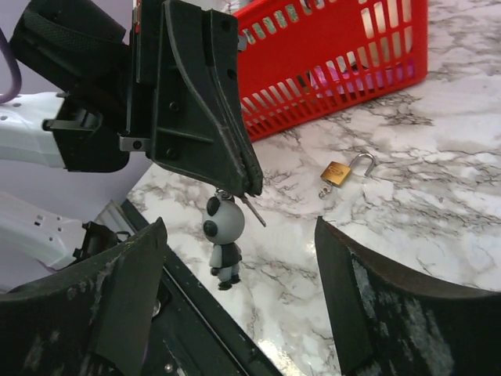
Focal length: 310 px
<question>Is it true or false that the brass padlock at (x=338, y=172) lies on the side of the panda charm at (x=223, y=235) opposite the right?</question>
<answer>False.</answer>
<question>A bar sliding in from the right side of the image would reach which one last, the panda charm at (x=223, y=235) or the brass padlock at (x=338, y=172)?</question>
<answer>The panda charm.</answer>
